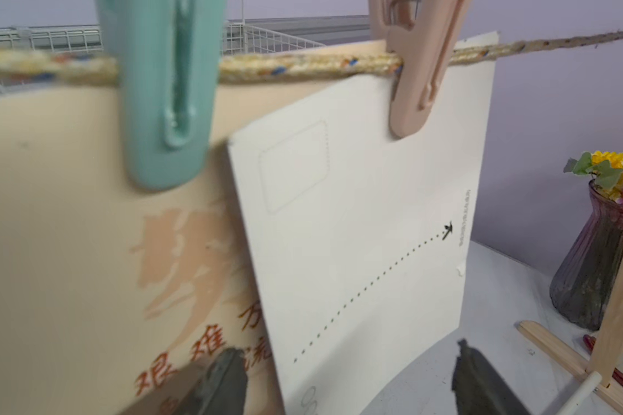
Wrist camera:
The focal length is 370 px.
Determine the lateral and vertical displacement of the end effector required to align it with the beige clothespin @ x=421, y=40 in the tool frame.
1.6cm right and 7.1cm up
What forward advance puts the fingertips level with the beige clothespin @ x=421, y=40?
3.3cm
